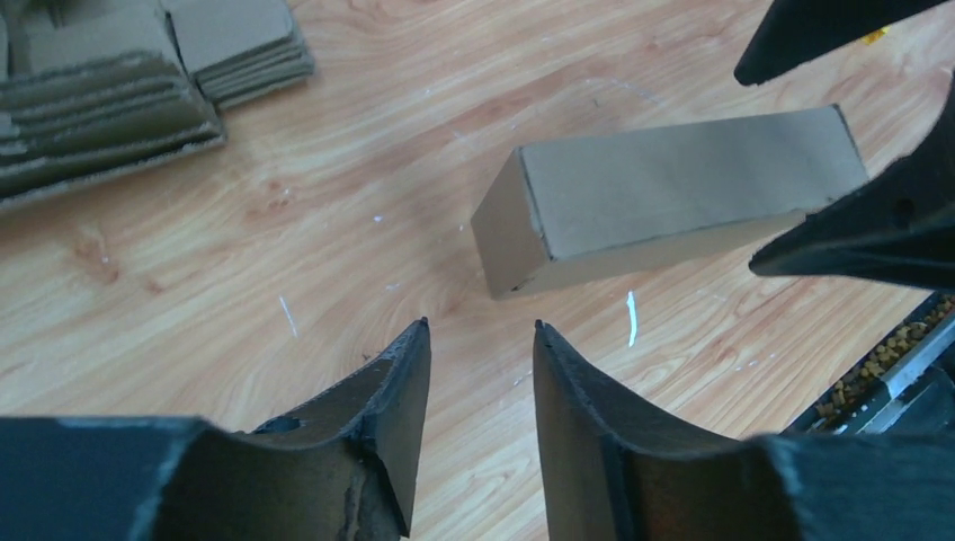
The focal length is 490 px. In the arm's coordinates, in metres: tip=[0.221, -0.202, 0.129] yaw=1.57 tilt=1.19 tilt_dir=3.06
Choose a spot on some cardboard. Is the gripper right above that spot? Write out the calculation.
Cardboard: at (605, 207)
Where the gripper would land: (437, 370)
Error right in the image ≈ 0.056 m
Error up in the image ≈ 0.059 m
Image right, in the arm's axes = (cos(yaw), sin(yaw)) = (cos(1.57), sin(1.57)) = (0.001, 1.000)
Image up, in the arm's axes = (-sin(yaw), cos(yaw)) = (-1.000, 0.001)
Move = error right × image right + error up × image up = 0.056 × (0.001, 1.000) + 0.059 × (-1.000, 0.001) = (-0.059, 0.056) m
Goal = tip + move = (0.221, -0.202) + (-0.059, 0.056) = (0.162, -0.146) m
Distance to move = √((-0.059)² + 0.056²) = 0.081 m
Lined up (within 0.02 m)? 0.081 ≥ 0.02, so no
